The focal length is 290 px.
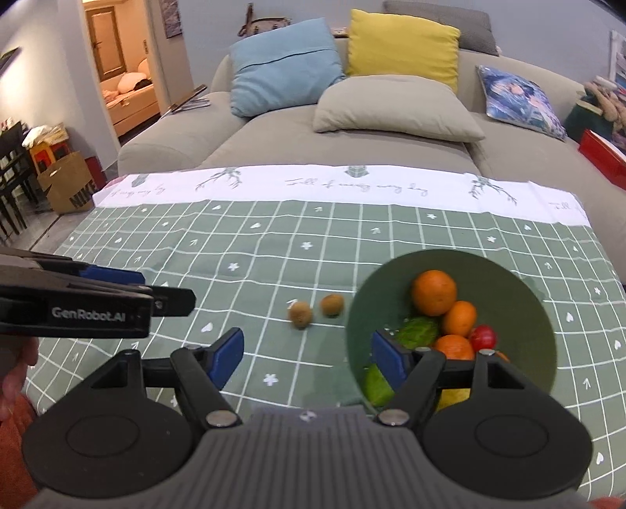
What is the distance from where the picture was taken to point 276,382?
0.276 metres

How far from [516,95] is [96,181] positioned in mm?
2450

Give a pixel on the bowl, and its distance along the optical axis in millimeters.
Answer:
[540, 313], 208 millimeters

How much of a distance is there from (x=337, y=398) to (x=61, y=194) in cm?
212.1

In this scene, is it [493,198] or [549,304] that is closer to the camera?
[549,304]

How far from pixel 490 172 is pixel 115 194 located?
37.66 inches

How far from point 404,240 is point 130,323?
37.1 cm

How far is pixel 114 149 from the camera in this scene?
1.881 m

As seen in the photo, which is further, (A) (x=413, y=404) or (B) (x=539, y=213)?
(B) (x=539, y=213)

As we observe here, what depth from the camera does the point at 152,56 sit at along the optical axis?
200.7 centimetres

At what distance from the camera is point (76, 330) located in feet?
0.290

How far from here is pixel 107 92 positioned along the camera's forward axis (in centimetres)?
324.0

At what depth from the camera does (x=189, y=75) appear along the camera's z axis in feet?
7.156

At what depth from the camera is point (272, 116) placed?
2.902 ft

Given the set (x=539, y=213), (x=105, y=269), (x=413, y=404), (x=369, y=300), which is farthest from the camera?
(x=539, y=213)

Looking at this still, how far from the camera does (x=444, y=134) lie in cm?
62.3

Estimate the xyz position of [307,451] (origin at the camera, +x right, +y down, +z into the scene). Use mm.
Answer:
(0, 33, 44)

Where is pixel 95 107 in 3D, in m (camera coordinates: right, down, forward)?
(-1.630, -1.195, 1.553)
